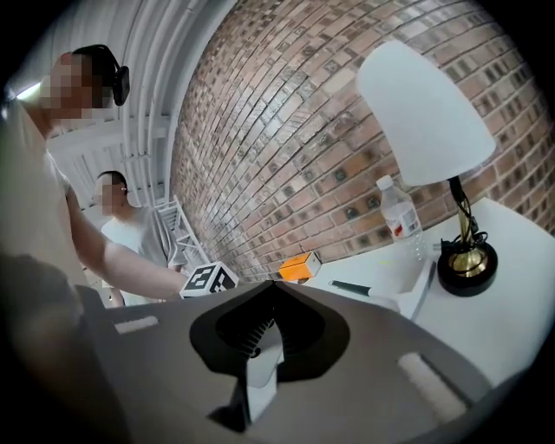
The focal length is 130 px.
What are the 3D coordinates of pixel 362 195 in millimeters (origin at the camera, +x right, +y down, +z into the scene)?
(273, -73, 376)

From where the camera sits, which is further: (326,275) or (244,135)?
(244,135)

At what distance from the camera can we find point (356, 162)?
1.154 feet

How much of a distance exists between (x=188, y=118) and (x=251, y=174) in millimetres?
899

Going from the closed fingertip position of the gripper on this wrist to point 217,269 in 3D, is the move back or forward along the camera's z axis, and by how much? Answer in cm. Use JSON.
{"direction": "forward", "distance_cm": 9.4}

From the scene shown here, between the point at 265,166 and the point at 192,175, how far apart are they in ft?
2.878

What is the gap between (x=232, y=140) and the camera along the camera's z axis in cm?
61.6

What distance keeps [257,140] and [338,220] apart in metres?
0.477

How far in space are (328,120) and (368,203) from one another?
0.299 m

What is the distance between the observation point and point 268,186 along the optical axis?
58.6 centimetres

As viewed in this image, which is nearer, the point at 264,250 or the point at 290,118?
the point at 290,118

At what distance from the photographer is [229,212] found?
85.2 cm

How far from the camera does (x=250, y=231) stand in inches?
30.79

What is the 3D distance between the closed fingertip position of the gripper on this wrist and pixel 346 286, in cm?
30.3

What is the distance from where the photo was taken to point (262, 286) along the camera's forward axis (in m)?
0.094

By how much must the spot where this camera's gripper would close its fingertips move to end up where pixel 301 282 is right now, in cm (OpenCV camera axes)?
(10.7, 21.4, 40.2)

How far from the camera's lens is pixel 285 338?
3.22 inches

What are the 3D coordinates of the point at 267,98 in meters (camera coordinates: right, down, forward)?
(-0.040, -0.493, 0.427)

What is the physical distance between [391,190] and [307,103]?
0.391 metres

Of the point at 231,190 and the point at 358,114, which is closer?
the point at 358,114

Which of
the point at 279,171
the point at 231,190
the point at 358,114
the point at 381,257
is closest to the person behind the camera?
the point at 358,114

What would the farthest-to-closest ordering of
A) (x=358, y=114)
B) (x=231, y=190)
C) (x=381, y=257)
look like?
(x=231, y=190) > (x=381, y=257) > (x=358, y=114)

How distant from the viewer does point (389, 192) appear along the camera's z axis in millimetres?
217

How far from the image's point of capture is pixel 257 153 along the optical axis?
1.825ft

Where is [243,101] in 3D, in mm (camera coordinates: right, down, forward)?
(-163, -560, 491)

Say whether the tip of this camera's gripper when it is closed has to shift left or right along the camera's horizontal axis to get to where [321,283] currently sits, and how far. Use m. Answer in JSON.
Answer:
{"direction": "right", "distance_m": 0.164}

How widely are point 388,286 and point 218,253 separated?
135.8cm
